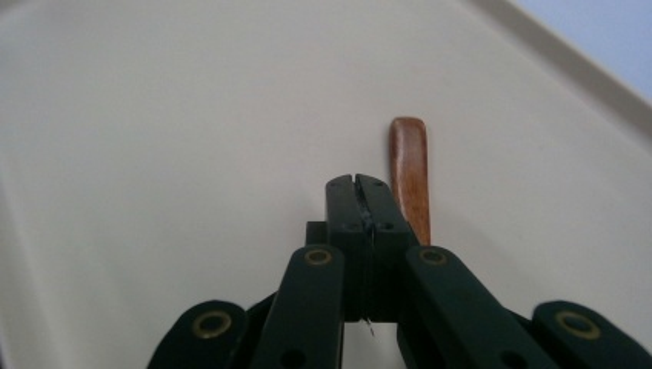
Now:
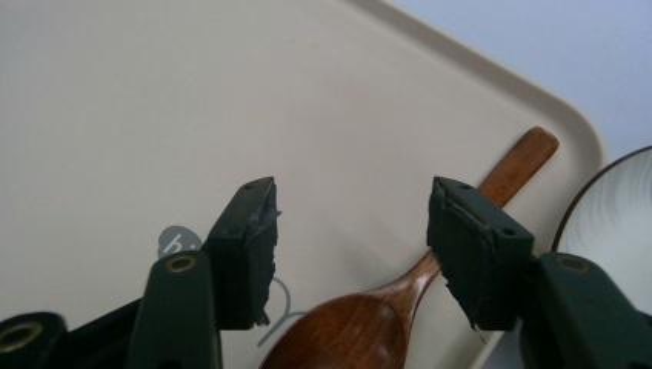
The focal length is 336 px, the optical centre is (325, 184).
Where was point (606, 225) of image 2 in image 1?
out of view
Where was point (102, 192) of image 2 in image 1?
[188, 242]
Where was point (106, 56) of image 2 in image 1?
[200, 65]
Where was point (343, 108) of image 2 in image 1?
[474, 177]
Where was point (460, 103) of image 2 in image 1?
[637, 194]
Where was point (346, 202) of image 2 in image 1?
hidden
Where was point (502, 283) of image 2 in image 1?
on the gripper
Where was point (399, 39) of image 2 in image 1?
[557, 84]
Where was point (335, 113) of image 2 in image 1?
[464, 183]
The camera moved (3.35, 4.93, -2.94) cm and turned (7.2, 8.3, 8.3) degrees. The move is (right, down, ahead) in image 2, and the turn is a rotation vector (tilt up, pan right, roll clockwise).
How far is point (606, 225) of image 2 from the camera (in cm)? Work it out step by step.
Same point in image 1: out of view, so can't triangulate
Depth ≈ 13.7 cm
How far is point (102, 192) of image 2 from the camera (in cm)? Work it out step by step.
Same point in image 1: (188, 242)
Lens distortion: small
Corrected for the turn = (188, 242) rotated by (-7.2, -8.3, -8.3) degrees = (136, 318)
Shift in y = 318 - 192 = 126 px
Pixels from centre = 318 - 184 = 134 px
Depth = (focal length · move down - pixels from centre · move ahead) / shift = (336 · 4.93 - 134 · (-2.94)) / 126 = (1656.48 - (-393.96)) / 126 = 2050.44 / 126 = 16.3 cm
